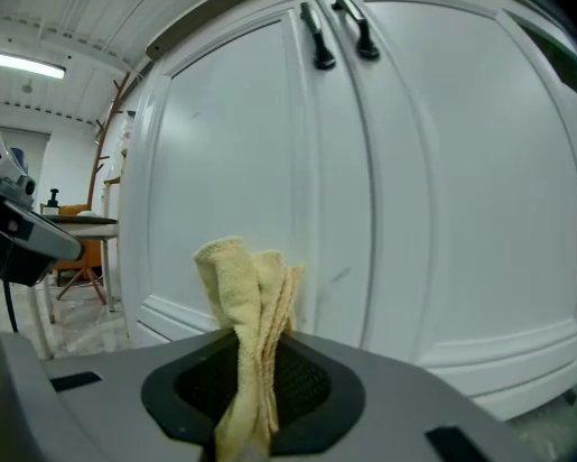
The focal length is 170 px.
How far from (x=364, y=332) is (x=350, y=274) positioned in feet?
0.14

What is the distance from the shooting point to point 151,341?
0.17 metres

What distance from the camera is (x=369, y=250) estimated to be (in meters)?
0.10

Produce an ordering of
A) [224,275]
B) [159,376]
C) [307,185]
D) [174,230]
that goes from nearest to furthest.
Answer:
1. [159,376]
2. [224,275]
3. [307,185]
4. [174,230]

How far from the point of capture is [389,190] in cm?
10.1

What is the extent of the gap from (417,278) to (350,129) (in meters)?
0.11

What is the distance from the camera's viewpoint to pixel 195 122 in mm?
159

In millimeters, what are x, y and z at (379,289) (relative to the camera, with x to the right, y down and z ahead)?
(58, 36, 99)

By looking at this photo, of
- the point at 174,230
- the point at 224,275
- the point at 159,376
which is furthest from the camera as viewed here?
the point at 174,230

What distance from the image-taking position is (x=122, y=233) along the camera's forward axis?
0.20 metres

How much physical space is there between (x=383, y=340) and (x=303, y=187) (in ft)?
0.38

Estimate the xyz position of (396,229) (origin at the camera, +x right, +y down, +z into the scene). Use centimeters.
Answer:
(6.6, -0.2, 9.9)

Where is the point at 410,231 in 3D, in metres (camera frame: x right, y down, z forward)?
(0.075, -0.001, 0.096)

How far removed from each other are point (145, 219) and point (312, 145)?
216mm

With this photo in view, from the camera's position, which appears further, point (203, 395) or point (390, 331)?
point (390, 331)

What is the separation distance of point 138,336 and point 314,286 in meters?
0.30

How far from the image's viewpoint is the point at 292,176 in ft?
0.40

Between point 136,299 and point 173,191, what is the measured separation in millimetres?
178

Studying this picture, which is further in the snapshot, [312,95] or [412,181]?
[312,95]

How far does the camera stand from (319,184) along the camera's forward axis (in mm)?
115

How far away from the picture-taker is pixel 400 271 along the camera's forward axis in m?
0.10

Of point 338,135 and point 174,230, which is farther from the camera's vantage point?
point 174,230

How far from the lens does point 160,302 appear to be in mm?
161
